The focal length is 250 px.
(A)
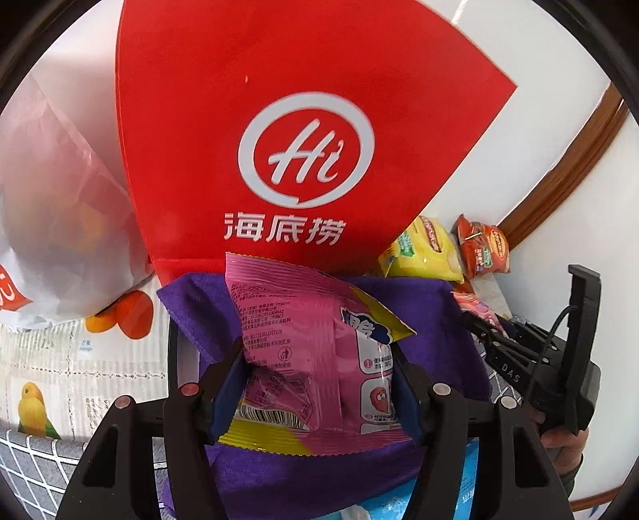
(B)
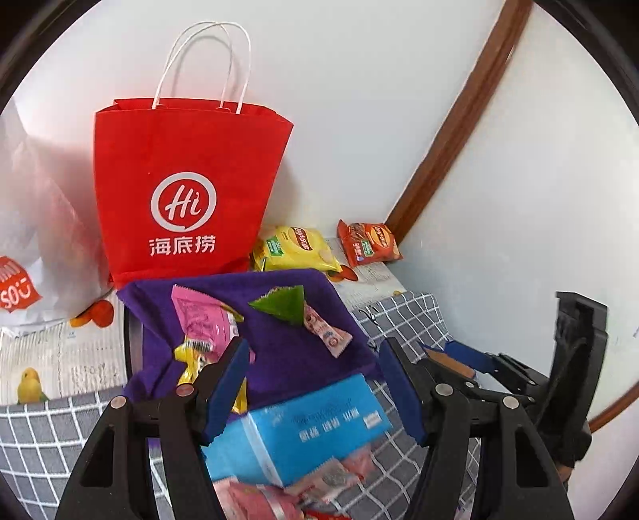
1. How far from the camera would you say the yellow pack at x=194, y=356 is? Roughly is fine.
234 millimeters.
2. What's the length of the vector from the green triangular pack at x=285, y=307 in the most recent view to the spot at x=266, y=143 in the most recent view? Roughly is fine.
228 millimeters.
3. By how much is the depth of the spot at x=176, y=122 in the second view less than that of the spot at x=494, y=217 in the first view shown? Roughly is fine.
275 millimeters.
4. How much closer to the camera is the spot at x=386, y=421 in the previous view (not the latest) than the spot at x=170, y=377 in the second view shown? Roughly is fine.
162 millimeters.
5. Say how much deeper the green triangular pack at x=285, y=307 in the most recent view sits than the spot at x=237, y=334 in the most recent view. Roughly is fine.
82 millimeters.
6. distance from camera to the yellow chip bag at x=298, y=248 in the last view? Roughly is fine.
468 millimeters.
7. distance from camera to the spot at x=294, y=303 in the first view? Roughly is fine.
100 millimeters.
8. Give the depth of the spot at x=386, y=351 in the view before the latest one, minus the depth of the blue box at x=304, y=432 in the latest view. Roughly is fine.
-126 millimeters.
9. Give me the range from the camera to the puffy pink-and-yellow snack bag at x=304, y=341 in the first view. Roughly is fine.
94 millimeters.
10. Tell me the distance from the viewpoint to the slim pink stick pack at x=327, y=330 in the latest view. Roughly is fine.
362 millimeters.
